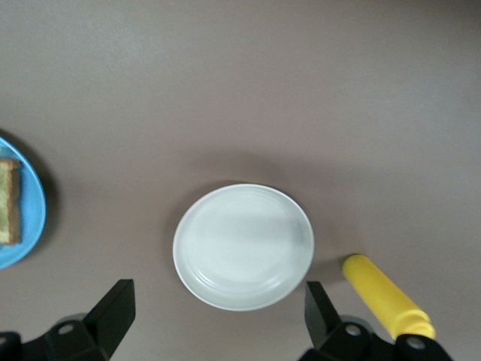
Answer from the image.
Want the yellow squeeze bottle at column 386, row 304 farther from the image centre? Push it from which side, left or right?
A. left
B. right
=> A
Judged from the camera's view, is the sentence 'the yellow squeeze bottle at column 386, row 304 is not on the gripper's right' false or true?
A. true
B. false
=> B
